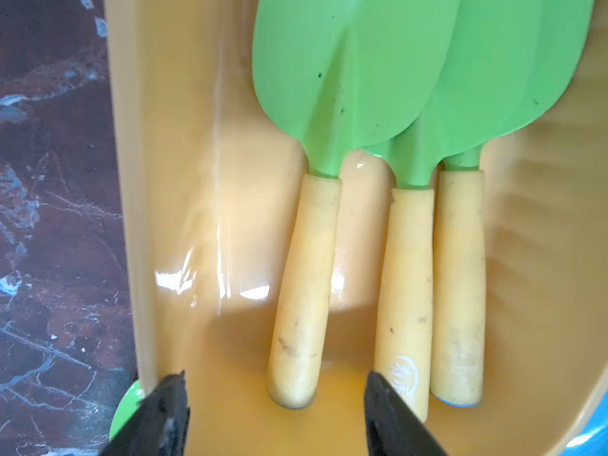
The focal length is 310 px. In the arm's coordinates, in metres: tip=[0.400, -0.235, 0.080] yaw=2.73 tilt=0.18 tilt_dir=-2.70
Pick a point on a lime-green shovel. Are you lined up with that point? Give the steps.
Lime-green shovel: pixel (352, 35)
Going straight down, the gripper lands at: (258, 279)
Offset right in the image: about 0.034 m
Offset up in the image: about 0.100 m
Image right, in the arm's axes = (cos(yaw), sin(yaw)) = (cos(2.73), sin(2.73)) = (-0.916, 0.400)
Image up, in the arm's axes = (-sin(yaw), cos(yaw)) = (-0.400, -0.916)
Move = offset right * image right + offset up * image up = 0.034 * (-0.916, 0.400) + 0.100 * (-0.400, -0.916) = (-0.071, -0.078) m
Target = tip + move = (0.400, -0.235) + (-0.071, -0.078) = (0.329, -0.313) m
Length of the move = sqrt((-0.071)^2 + (-0.078)^2) = 0.105 m
Lined up (within 0.02 m)? 0.105 >= 0.02, so no
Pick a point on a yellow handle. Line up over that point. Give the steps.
Yellow handle: pixel (306, 285)
Going straight down, the gripper lands at: (258, 279)
Offset right in the image: about 0.020 m
Offset up in the image: about 0.007 m
Image right, in the arm's axes = (cos(yaw), sin(yaw)) = (cos(2.73), sin(2.73)) = (-0.916, 0.400)
Image up, in the arm's axes = (-sin(yaw), cos(yaw)) = (-0.400, -0.916)
Move = offset right * image right + offset up * image up = 0.020 * (-0.916, 0.400) + 0.007 * (-0.400, -0.916) = (-0.021, 0.002) m
Target = tip + move = (0.400, -0.235) + (-0.021, 0.002) = (0.379, -0.233) m
Length of the move = sqrt((-0.021)^2 + 0.002^2) = 0.021 m
Lined up already (within 0.02 m)? 0.021 >= 0.02, so no
